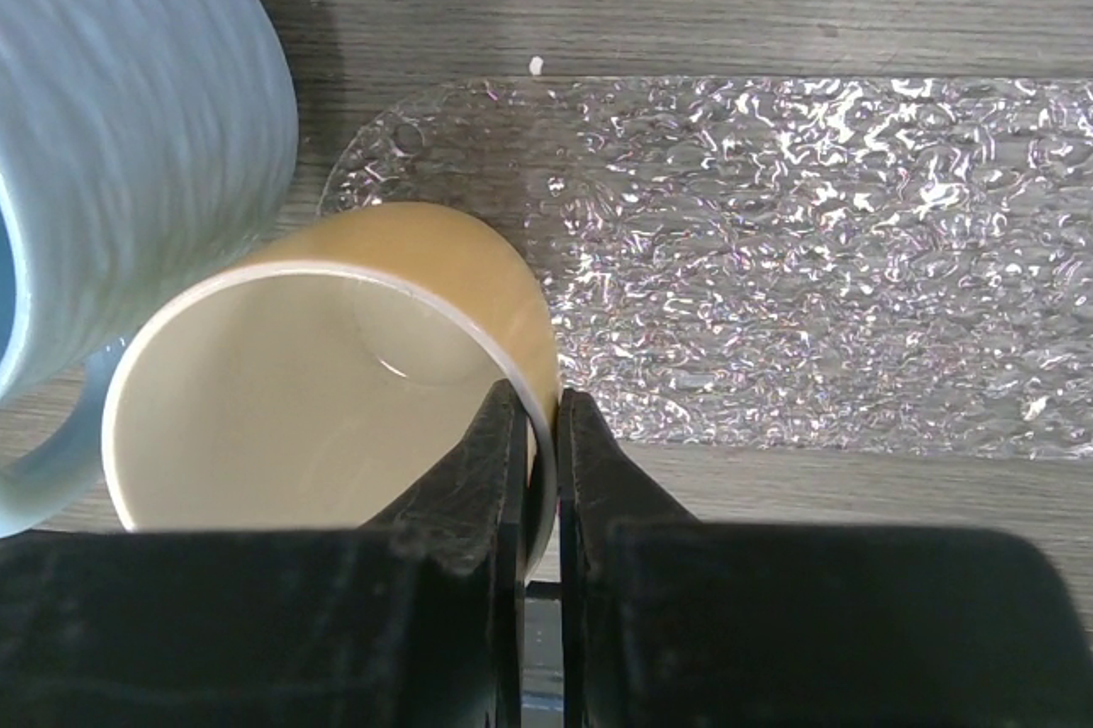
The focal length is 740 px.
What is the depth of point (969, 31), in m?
0.184
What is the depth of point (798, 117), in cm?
19.6
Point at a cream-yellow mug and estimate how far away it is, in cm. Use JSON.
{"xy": [302, 380], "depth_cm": 17.7}
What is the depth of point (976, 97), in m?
0.190
